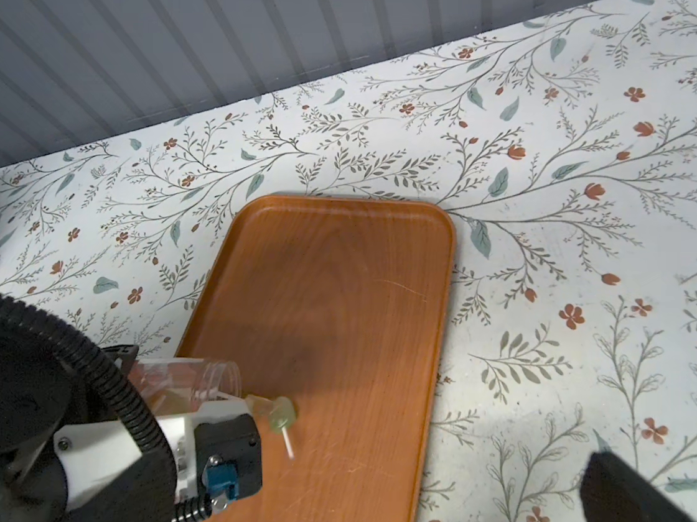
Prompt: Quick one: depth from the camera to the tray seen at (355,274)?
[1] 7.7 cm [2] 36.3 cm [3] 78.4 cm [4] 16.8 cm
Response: 2

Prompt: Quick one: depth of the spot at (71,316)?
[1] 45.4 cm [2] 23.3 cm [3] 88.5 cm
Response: 1

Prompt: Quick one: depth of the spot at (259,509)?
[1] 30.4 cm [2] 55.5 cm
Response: 1

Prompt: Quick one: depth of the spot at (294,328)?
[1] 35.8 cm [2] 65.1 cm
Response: 1

